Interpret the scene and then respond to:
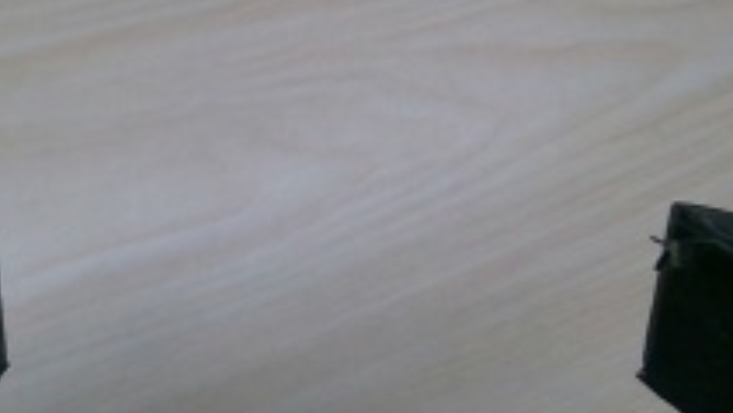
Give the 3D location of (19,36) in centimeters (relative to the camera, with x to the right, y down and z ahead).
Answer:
(-8.7, -4.3, 17.8)

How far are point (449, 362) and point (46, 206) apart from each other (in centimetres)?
9.2

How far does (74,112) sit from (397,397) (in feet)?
0.319

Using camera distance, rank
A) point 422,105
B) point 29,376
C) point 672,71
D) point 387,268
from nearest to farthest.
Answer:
point 29,376
point 387,268
point 422,105
point 672,71

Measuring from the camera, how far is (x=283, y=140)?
0.579 ft

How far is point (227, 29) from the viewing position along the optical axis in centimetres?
19.0

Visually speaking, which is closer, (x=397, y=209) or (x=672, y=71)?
(x=397, y=209)

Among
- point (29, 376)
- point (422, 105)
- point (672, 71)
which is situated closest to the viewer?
point (29, 376)

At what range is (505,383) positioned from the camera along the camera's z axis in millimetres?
157

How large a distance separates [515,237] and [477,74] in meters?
0.046

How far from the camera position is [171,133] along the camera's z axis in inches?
6.77

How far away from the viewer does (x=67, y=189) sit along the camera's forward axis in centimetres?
16.0

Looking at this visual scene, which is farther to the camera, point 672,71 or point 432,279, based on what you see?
point 672,71

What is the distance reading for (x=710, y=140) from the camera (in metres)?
0.200

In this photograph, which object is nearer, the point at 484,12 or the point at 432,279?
the point at 432,279

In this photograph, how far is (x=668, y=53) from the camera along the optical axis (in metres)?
0.213

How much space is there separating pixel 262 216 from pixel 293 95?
0.114 feet

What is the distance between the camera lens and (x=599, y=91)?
0.202 meters

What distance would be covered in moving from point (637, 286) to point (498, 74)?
6.2 centimetres

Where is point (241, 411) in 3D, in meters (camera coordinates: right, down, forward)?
(-0.024, 0.040, 0.144)

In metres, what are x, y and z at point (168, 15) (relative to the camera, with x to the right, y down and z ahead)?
(-0.051, -0.050, 0.190)

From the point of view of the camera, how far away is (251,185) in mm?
169

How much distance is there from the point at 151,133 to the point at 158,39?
0.096 feet
